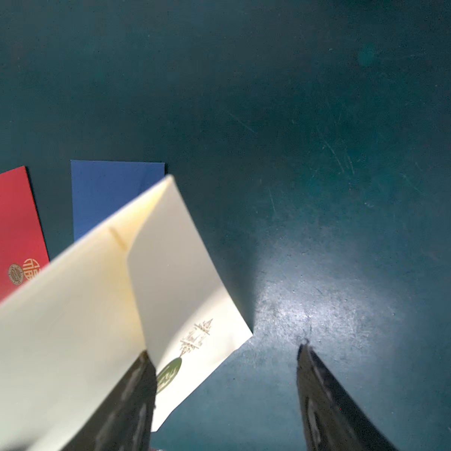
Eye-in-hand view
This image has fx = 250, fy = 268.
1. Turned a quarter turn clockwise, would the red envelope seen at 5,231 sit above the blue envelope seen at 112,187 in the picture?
yes
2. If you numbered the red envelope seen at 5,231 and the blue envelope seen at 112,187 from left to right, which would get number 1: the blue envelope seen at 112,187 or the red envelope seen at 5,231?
the red envelope
